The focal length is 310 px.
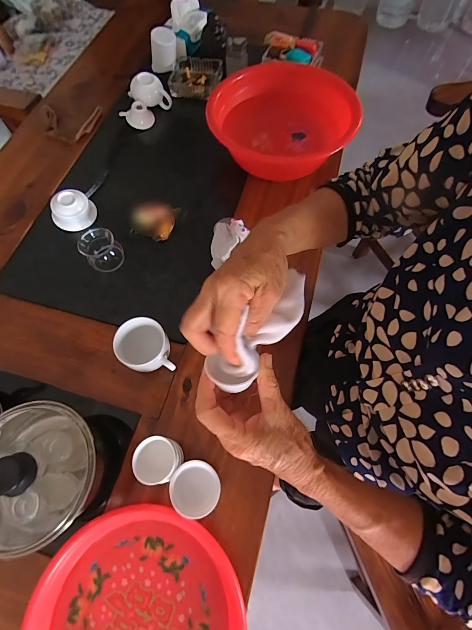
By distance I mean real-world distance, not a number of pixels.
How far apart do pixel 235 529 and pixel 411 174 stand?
0.478m

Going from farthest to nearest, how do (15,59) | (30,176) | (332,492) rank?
1. (15,59)
2. (30,176)
3. (332,492)

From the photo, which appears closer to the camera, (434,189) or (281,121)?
(434,189)

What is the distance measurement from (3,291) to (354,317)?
0.612 metres

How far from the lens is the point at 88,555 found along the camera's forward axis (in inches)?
15.71

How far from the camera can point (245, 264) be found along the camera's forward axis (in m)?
0.254

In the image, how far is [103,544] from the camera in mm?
403

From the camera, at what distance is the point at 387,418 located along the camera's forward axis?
0.293 m

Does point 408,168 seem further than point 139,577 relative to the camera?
No

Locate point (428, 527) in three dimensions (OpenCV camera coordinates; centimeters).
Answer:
(16.4, 18.1, 26.0)

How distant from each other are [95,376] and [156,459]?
0.616ft

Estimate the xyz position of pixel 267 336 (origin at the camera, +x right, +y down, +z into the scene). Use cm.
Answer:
(3.0, 2.0, 28.5)

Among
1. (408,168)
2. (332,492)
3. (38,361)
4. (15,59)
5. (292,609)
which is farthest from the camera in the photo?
(15,59)

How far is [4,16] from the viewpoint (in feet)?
3.885

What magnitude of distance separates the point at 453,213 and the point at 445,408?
15.8 cm

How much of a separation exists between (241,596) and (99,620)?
177 millimetres

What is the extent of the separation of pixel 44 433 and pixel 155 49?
2.887 ft

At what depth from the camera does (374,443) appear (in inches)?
13.62

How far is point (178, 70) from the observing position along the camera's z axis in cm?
79.8

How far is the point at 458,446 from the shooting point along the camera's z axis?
0.776 feet

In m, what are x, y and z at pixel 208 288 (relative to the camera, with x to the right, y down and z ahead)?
(-0.023, -0.023, 0.261)

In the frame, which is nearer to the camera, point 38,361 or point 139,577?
point 139,577

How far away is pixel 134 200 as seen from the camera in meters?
0.643
